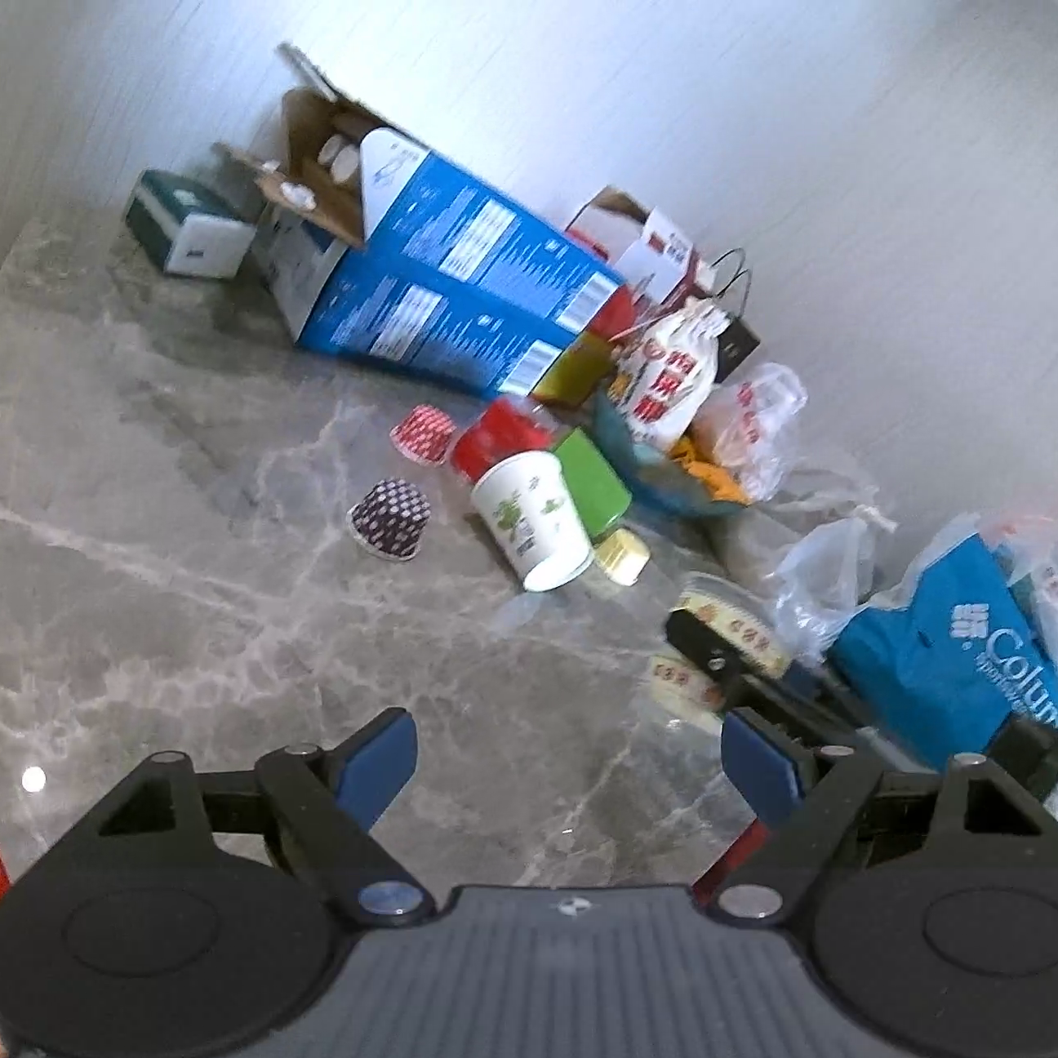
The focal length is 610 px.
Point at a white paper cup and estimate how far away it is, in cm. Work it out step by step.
Pixel: (521, 499)
Opposite edges: (505, 459), (566, 582)
Apparent size = sqrt((566 - 505)^2 + (582 - 459)^2) = 137 px
Actual size ≈ 9.4 cm
Depth = focal length * actual size / apparent size = 610 * 9.4 / 137 = 41.9 cm
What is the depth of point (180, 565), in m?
0.239
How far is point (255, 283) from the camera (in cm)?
48.4
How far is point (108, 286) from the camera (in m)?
0.331
